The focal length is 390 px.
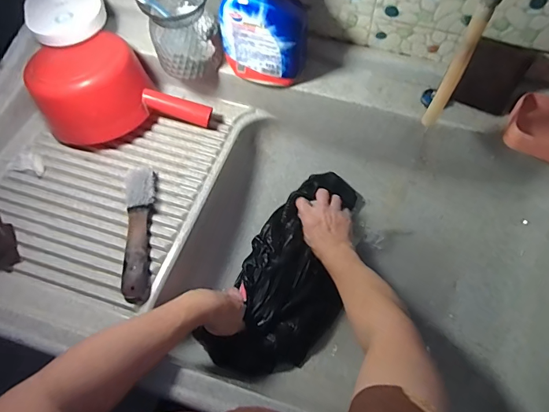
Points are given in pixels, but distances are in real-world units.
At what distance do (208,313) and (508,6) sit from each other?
552mm

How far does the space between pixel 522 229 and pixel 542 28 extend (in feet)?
1.032

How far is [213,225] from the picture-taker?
0.672 m

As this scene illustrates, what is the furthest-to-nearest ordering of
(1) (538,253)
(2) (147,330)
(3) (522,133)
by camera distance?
(1) (538,253) → (3) (522,133) → (2) (147,330)

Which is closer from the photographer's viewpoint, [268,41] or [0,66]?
[268,41]

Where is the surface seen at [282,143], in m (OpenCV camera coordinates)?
(0.015, -0.118, 0.745)

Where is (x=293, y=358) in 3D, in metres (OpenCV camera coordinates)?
(0.031, 0.241, 0.619)

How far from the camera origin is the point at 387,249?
72.9cm

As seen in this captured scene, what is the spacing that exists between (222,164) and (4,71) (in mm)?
386

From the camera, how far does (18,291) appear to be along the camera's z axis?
54.8 centimetres

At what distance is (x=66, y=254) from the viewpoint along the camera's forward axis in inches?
22.62

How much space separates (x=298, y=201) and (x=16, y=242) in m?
0.436

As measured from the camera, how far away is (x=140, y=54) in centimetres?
69.0

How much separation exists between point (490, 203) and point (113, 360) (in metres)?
0.630

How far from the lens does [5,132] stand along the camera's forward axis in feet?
2.198

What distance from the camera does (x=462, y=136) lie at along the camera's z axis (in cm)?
60.7

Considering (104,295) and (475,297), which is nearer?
(104,295)

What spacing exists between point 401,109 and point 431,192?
0.621ft

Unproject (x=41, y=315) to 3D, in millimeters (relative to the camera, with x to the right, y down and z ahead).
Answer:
(-301, 142, 520)

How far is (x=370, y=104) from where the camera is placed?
617mm

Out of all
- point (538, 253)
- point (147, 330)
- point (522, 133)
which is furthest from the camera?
point (538, 253)

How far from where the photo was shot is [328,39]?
632 mm

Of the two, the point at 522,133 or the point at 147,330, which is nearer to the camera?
the point at 147,330
